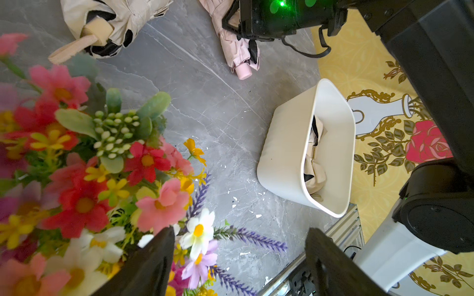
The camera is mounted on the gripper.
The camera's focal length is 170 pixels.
the umbrella located at (239, 62) z-depth: 35.0 centimetres
up/down move to align with the umbrella located at (239, 62) (tool frame): up by 7.4 centimetres
